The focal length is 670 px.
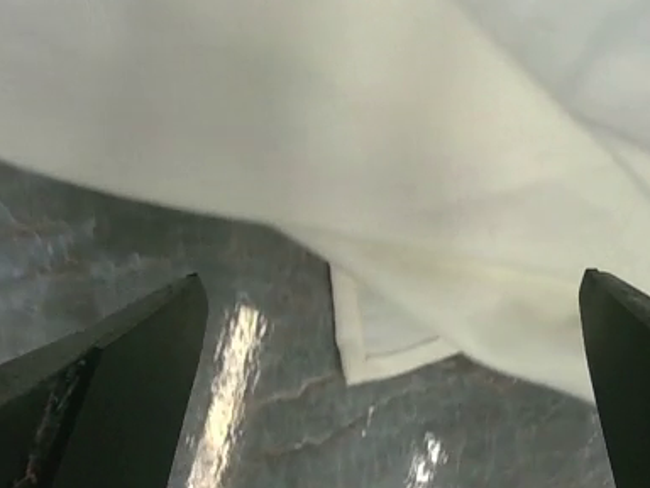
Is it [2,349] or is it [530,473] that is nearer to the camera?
[2,349]

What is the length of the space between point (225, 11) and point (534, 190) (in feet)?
0.442

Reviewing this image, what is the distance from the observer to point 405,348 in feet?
0.899

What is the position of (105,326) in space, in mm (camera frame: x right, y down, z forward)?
(-37, 14, 118)

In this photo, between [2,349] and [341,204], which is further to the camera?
[341,204]

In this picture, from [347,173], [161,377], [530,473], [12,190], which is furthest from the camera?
[530,473]

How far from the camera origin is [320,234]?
0.247 meters

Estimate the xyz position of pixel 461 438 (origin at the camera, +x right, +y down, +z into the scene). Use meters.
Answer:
(0.060, 0.085, 0.290)

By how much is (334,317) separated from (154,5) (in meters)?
0.128

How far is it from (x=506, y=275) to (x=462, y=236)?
0.031 metres

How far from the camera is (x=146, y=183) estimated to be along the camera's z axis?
22.8cm

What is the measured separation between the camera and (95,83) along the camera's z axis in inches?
8.61

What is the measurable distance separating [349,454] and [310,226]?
95 millimetres

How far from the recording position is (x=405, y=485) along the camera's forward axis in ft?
0.922

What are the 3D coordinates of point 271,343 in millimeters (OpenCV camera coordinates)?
(-19, 36, 251)

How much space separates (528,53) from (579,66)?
31 millimetres

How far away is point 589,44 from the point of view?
0.298m

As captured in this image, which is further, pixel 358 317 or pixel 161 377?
pixel 358 317

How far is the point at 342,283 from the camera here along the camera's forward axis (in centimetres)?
26.0

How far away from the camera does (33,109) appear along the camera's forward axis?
0.213 meters

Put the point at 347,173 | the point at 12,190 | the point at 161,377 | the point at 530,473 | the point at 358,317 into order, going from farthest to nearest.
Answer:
1. the point at 530,473
2. the point at 358,317
3. the point at 347,173
4. the point at 12,190
5. the point at 161,377

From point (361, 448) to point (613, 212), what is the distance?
0.472ft

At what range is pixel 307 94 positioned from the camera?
236mm
